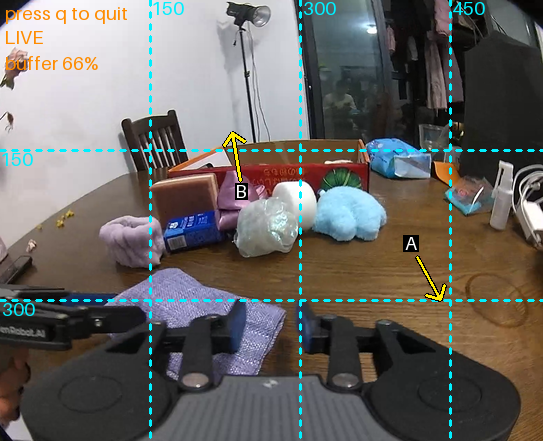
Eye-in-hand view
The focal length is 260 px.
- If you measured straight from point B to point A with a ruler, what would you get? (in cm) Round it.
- 202 centimetres
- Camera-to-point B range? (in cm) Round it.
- 199 centimetres
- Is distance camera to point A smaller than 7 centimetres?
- no
